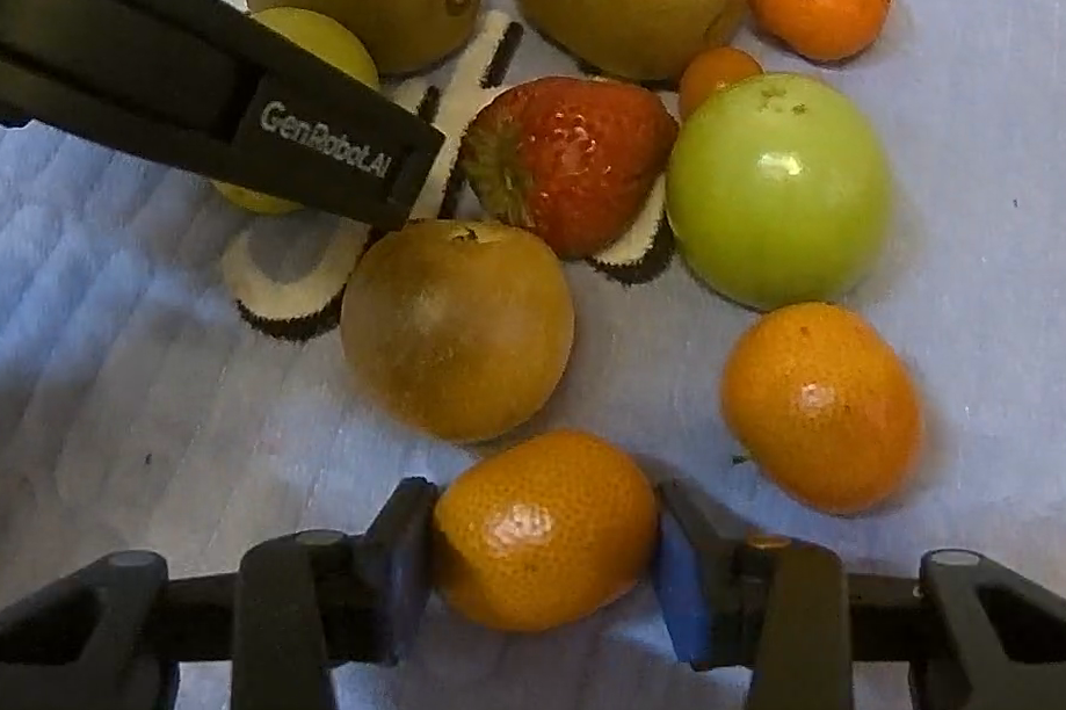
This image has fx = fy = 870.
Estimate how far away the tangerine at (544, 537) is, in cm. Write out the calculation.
Real span ≈ 2.7 cm
Edges: (504, 451), (583, 618)
Apparent span = √((583 − 504)² + (618 − 451)²) = 185 px
Depth = focal length × real span ÷ apparent span = 870 × 2.7 ÷ 185 = 12.7 cm
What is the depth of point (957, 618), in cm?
7.4
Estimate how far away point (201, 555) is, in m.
0.16
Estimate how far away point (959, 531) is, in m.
0.15
